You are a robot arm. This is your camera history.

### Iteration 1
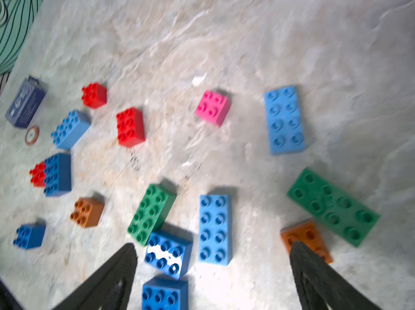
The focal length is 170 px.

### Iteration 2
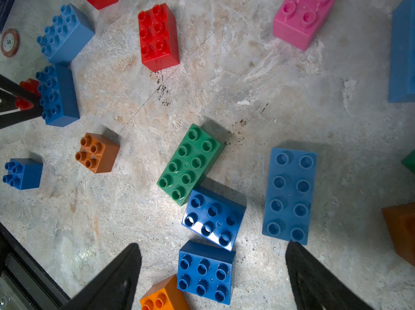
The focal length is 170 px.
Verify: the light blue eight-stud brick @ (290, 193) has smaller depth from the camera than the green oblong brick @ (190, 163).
yes
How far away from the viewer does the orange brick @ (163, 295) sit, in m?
Its depth is about 0.159 metres.
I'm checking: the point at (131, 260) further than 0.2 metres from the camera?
no
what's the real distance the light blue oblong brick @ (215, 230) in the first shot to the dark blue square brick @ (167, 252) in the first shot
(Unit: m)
Roughly 0.061 metres.

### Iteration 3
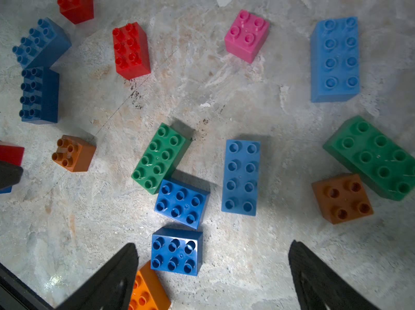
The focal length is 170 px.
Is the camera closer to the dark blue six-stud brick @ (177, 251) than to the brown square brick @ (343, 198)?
no

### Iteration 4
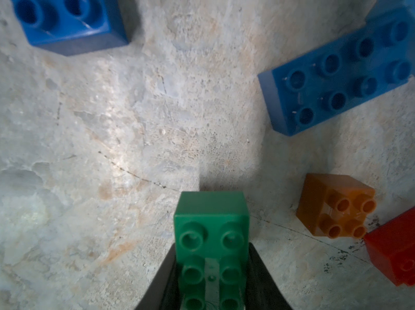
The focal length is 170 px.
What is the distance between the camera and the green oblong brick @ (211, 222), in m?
It's 0.073 metres away.
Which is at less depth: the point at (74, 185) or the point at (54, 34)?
It looks like the point at (54, 34) is nearer.
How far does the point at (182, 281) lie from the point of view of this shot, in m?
Roughly 0.079 metres.
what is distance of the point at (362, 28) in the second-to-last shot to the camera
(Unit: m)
I'd estimate 0.168 metres.
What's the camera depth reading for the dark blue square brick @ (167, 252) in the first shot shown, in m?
Roughly 0.195 metres.
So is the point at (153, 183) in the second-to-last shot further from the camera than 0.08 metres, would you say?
yes
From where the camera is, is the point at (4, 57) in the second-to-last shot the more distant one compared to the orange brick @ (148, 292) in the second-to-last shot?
yes
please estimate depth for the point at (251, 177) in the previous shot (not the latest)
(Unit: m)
0.160 metres from the camera.
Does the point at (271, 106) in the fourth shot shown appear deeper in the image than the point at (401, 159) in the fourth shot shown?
no
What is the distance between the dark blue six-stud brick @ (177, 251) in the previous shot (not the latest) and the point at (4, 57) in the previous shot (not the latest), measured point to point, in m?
Around 0.351 metres.
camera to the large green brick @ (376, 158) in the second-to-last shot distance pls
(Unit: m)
It's about 0.142 metres away.
